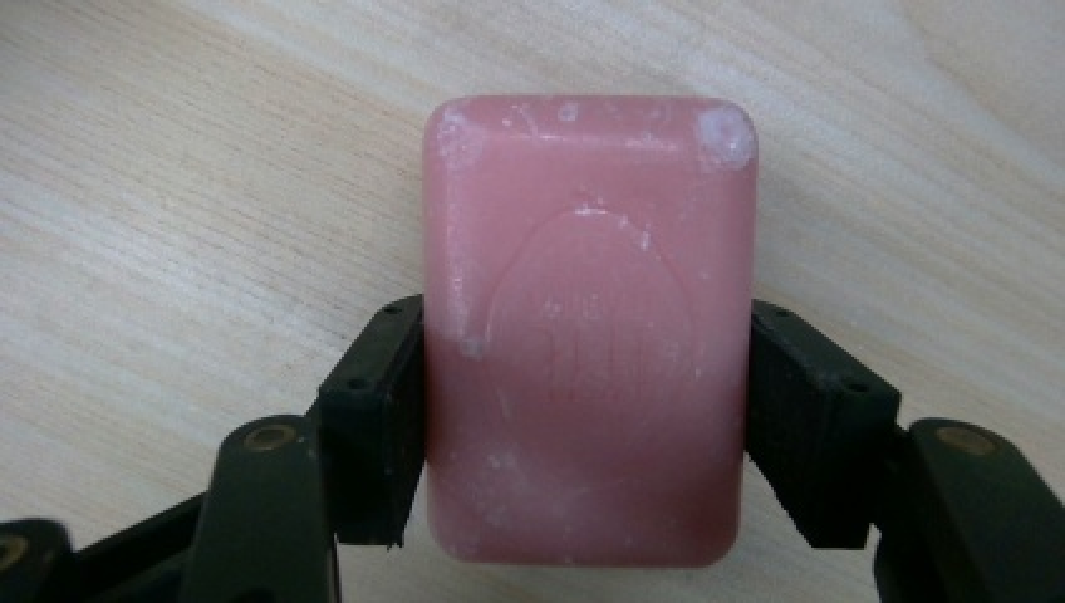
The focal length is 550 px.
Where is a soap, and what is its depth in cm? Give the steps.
Location: (589, 189)
Opposite edges: (589, 96), (589, 564)
Apparent span = 564 - 96 = 468 px
Physical span: about 7.1 cm
Depth = focal length * physical span / apparent span = 550 * 7.1 / 468 = 8.3 cm
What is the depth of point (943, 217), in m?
0.112
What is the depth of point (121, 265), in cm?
11.5
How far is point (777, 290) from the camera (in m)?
0.114
